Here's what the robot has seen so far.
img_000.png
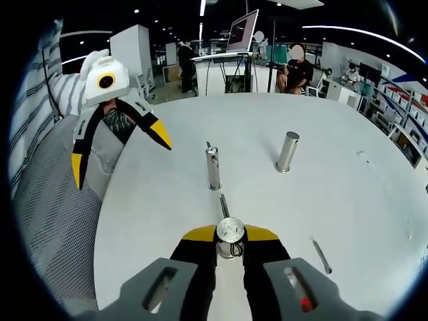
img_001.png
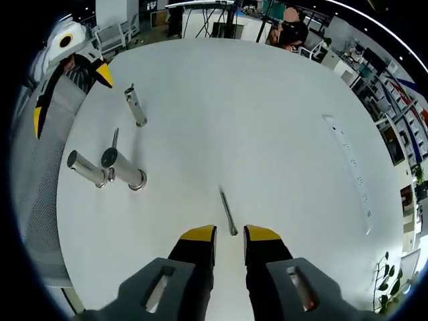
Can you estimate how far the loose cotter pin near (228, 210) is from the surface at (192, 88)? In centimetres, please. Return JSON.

{"estimate_cm": 20.9}

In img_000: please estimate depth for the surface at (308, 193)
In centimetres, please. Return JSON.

{"estimate_cm": 18.1}

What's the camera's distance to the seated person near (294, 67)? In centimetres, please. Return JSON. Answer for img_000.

{"estimate_cm": 142.9}

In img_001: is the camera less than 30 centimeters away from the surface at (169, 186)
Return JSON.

{"estimate": true}

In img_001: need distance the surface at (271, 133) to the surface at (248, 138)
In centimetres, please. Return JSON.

{"estimate_cm": 4.1}

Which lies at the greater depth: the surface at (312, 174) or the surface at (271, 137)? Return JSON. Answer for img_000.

{"estimate": "surface at (271, 137)"}

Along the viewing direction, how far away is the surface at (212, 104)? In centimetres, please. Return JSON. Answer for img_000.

{"estimate_cm": 43.3}

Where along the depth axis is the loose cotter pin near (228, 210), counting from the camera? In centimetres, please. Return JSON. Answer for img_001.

{"estimate_cm": 15.0}

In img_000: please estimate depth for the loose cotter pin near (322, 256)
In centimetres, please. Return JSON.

{"estimate_cm": 11.0}

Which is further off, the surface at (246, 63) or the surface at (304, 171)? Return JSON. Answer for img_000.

{"estimate": "surface at (246, 63)"}

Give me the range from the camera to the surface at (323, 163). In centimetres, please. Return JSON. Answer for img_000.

{"estimate_cm": 22.5}

